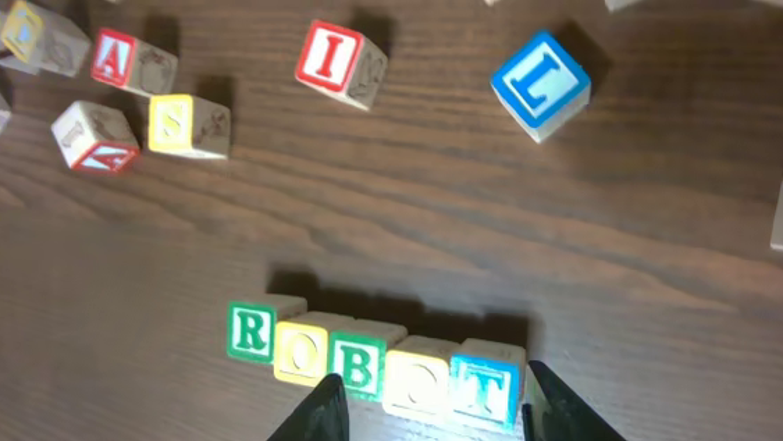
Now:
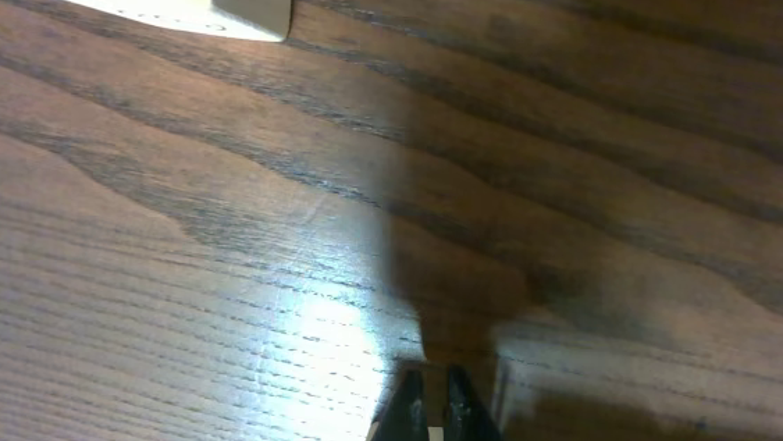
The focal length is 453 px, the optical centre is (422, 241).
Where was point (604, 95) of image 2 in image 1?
[323, 161]
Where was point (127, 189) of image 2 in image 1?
[180, 215]
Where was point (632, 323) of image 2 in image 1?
[348, 247]
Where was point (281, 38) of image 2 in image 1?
[226, 156]
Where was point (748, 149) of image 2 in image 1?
[373, 173]
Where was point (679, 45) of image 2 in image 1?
[343, 141]
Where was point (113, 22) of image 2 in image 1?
[180, 159]
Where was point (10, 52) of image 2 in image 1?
[151, 172]
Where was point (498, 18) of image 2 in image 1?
[289, 141]
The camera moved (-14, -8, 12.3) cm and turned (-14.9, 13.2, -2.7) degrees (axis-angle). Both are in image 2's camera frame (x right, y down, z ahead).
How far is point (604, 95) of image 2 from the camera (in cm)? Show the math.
In image 1: (323, 161)
Lens distortion: small
Without the rotation = (323, 161) rotated by (14.9, -13.2, 2.7) degrees = (198, 8)
Disparity in x = 198 - 604 = -406 px
Pixels from centre = 198 - 422 = -224 px
Depth = (focal length * move right - pixels from centre * move ahead) / disparity = (453 * (-14) - (-224) * 12.3) / (-406) = (-6342 - (-2755.2)) / (-406) = -3586.8 / (-406) = 8.8 cm
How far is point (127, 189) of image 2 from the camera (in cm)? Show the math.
In image 1: (180, 215)
Lens distortion: small
Without the rotation = (180, 215) rotated by (14.9, -13.2, 2.7) degrees = (7, 58)
Disparity in y = 58 - 189 = -131 px
Pixels from centre = 58 - 241 = -183 px
Depth = (focal length * move down - pixels from centre * move ahead) / disparity = (453 * (-8) - (-183) * 12.3) / (-131) = (-3624 - (-2250.9)) / (-131) = -1373.1 / (-131) = 10.5 cm
